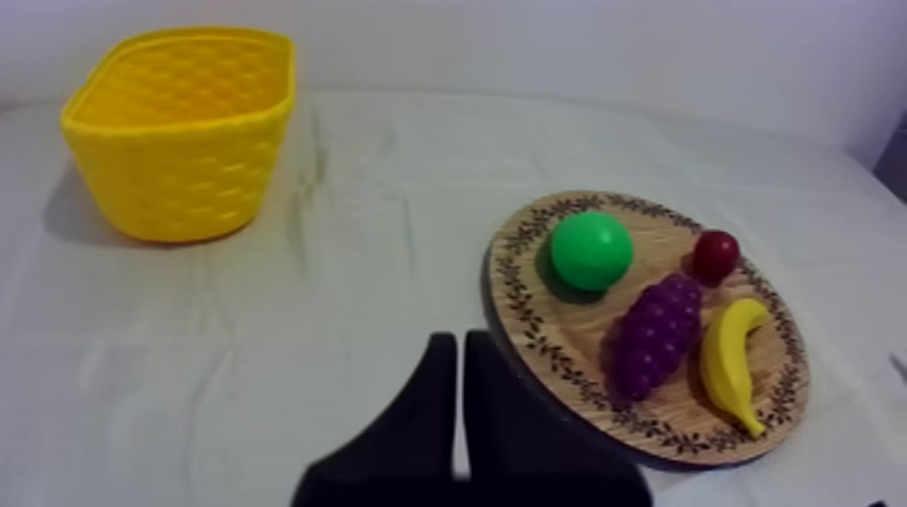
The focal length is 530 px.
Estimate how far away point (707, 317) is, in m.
0.445
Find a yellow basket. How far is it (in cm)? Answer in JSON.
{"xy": [182, 132], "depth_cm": 31.6}
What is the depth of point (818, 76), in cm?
85.6
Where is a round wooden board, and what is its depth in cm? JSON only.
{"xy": [540, 331], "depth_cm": 39.1}
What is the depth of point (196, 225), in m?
0.384
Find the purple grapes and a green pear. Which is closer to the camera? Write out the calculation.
Purple grapes: at (653, 331), depth ≈ 34.8 cm
Green pear: at (593, 250), depth ≈ 40.8 cm
Compare the depths: 34.8 < 40.8
Answer: purple grapes
